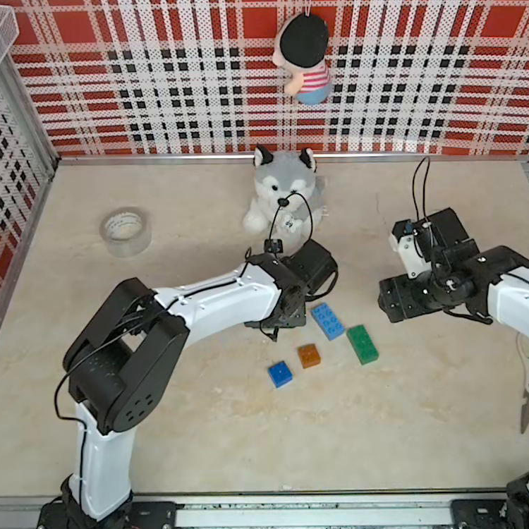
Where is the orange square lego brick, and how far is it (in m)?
(308, 355), 0.910 m
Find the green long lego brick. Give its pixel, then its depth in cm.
(360, 337), 93.9 cm
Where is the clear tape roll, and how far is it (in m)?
(128, 233), 1.093 m
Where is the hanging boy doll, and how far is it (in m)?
(301, 47), 0.949 m
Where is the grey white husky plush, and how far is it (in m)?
(287, 204), 0.948 m
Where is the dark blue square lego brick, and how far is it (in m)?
(281, 374), 0.885 m
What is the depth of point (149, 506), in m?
0.77
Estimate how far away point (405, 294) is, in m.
0.78
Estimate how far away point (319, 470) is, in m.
0.79
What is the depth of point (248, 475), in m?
0.80
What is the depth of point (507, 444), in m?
0.83
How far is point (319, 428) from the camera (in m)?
0.85
